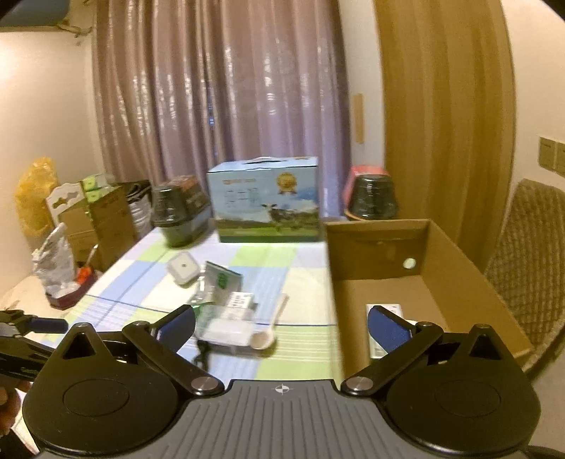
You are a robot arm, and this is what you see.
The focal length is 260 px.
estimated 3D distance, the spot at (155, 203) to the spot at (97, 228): 741 millimetres.
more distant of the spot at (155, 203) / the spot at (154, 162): The spot at (154, 162).
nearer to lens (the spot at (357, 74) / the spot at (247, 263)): The spot at (247, 263).
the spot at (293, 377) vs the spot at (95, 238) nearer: The spot at (293, 377).
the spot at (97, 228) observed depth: 1092 millimetres.
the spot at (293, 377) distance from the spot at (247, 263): 330 millimetres.
